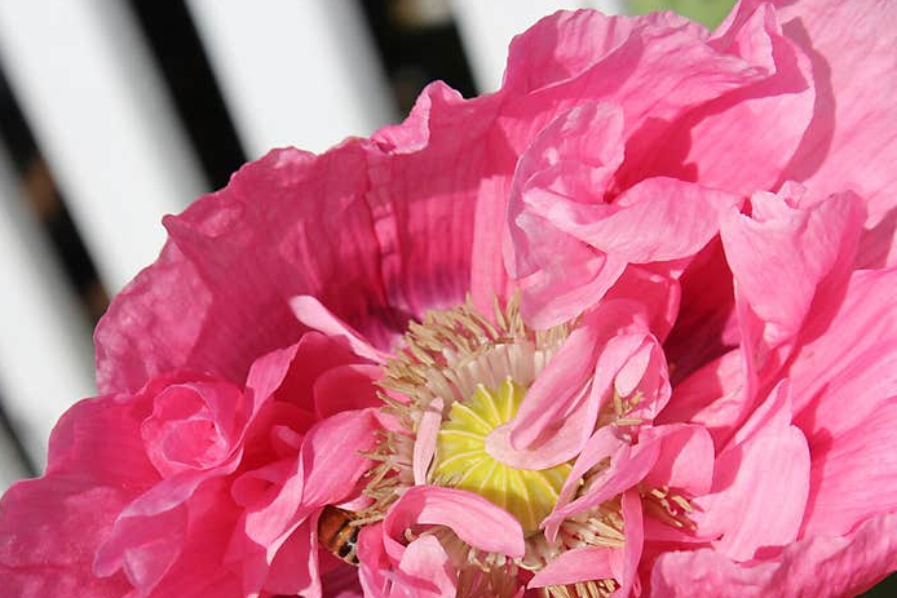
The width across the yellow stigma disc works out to 16 millimetres.
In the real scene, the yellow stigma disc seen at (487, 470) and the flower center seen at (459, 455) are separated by 5 millimetres, point to point.
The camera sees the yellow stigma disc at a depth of 219 millimetres.
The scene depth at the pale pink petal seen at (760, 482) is 197 millimetres.
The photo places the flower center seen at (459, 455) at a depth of 222 millimetres.
